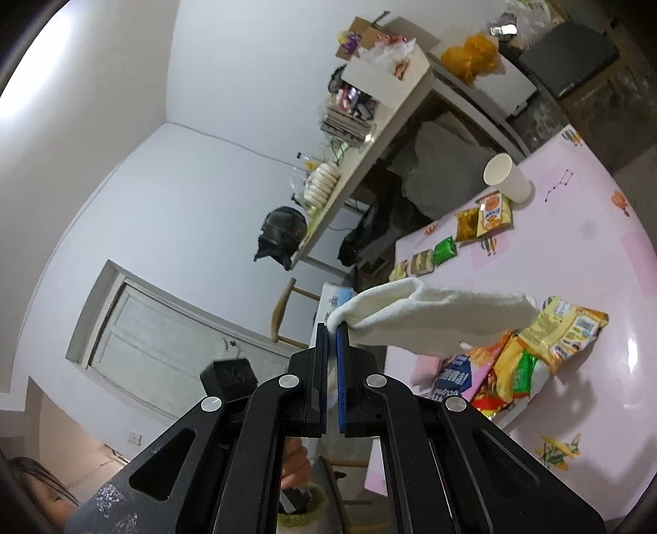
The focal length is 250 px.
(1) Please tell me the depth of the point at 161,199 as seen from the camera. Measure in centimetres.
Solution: ~162.9 centimetres
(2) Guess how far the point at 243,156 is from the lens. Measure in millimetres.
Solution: ~2158 millimetres
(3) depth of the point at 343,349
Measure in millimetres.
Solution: ~103 millimetres
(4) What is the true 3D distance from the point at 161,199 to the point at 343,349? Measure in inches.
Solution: ~85.5 inches
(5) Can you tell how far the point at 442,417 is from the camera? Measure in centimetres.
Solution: ~6.3 centimetres
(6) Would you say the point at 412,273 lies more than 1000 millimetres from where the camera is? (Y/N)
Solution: N
